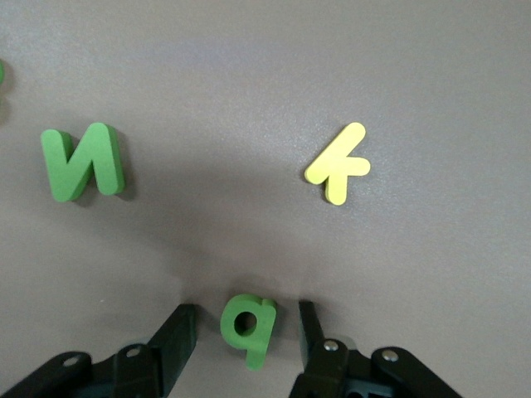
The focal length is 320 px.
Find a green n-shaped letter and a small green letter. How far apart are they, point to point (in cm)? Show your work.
Green n-shaped letter: at (96, 155), depth ≈ 13.7 cm
Small green letter: at (251, 337), depth ≈ 14.6 cm
Difference across the image ≈ 10.5 cm
Depth difference = 14.6 - 13.7 = 0.9 cm
Straight-line distance = sqrt(difference across the image^2 + depth difference^2) = sqrt(10.5^2 + 0.9^2) = 10.5 cm
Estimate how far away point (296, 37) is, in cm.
14.1
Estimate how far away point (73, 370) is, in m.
0.101
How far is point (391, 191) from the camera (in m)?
0.148
